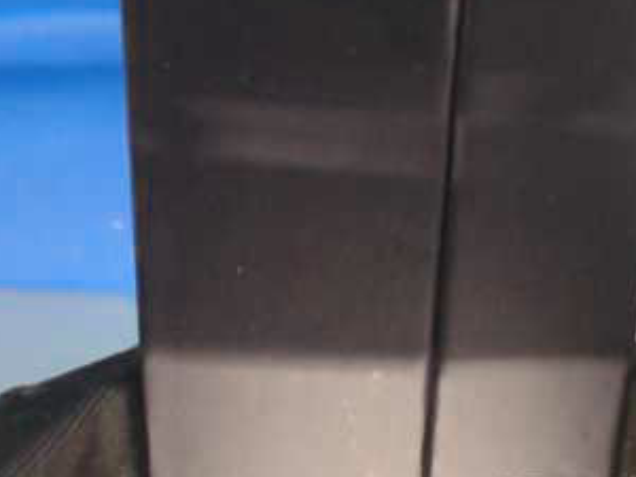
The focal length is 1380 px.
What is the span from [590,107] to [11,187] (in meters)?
0.299

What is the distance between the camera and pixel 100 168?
15.74 inches

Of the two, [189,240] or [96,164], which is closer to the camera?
[189,240]

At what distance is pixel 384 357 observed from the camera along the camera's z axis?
0.448 ft

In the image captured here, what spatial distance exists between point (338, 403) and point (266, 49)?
38mm

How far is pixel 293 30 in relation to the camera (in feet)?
0.398

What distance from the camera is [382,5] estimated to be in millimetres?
120

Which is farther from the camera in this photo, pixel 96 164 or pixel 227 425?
pixel 96 164

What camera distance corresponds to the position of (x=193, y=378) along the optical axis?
13.8 cm

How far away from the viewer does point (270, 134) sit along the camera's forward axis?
0.126 metres

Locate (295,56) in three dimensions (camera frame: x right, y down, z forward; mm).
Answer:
(-2, -16, 122)

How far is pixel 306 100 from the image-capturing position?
124 millimetres

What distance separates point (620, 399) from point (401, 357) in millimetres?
23

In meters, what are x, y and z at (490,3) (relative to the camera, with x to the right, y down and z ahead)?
(0.015, -0.020, 0.120)

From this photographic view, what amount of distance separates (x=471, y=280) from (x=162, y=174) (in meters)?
0.031

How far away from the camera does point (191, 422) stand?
14.1 centimetres

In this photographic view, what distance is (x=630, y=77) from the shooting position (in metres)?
0.123

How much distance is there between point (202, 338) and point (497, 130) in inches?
1.40

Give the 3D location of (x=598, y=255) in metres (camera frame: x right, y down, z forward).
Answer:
(0.027, 0.002, 0.132)

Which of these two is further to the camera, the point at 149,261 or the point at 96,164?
the point at 96,164
